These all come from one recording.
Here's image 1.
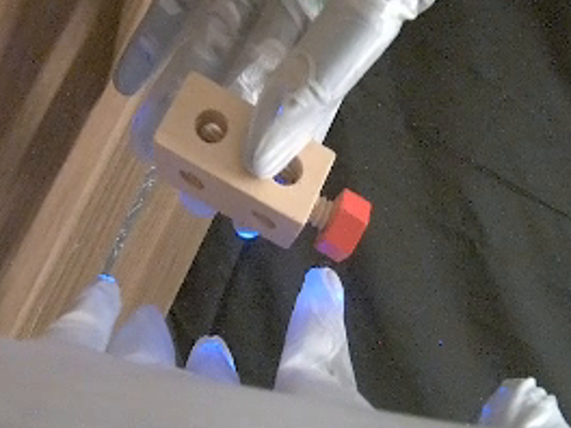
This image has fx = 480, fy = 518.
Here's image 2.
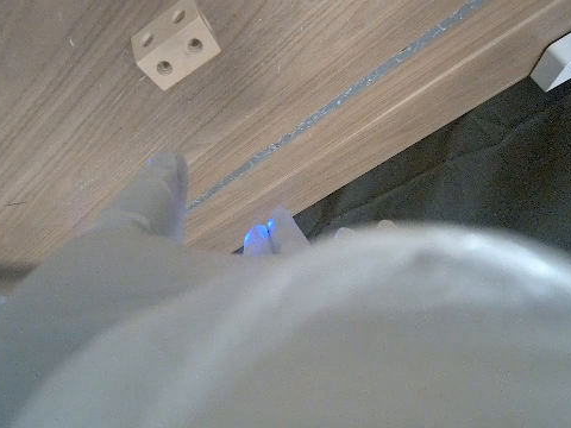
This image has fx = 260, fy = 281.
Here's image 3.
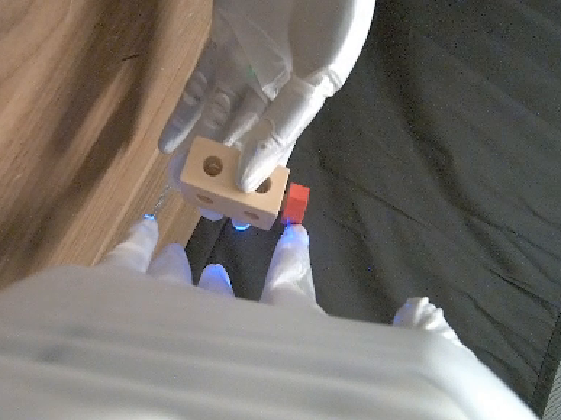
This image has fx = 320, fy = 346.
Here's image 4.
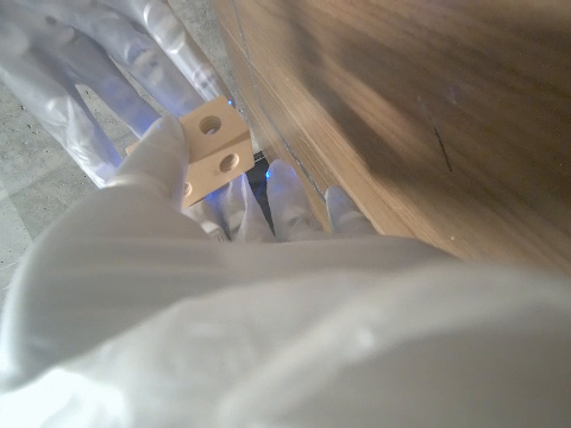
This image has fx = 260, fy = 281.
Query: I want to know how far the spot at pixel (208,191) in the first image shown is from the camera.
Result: 18.4 centimeters.
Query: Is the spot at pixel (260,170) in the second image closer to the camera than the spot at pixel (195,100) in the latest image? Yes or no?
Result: No.
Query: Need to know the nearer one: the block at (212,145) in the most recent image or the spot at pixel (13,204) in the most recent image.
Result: The block at (212,145) in the most recent image.
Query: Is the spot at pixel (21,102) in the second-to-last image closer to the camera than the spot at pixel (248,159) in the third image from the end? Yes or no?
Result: Yes.
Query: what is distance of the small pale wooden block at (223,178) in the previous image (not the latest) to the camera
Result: 19.1 centimeters.
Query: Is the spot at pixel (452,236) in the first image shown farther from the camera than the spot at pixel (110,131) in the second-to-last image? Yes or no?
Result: Yes.
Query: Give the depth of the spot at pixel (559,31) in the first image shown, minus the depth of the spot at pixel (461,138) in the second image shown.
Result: 19.0 centimeters.
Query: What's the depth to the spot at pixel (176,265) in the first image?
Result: 55.1 centimeters.
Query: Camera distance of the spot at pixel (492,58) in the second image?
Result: 42.3 centimeters.
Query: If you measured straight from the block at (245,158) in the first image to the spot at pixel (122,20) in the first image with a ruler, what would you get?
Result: 13.9 centimeters.
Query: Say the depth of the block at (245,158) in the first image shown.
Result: 17.4 centimeters.
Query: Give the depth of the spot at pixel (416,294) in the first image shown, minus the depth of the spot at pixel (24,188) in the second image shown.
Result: 34.7 centimeters.
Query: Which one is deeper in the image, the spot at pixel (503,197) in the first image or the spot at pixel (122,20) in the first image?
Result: The spot at pixel (503,197) in the first image.
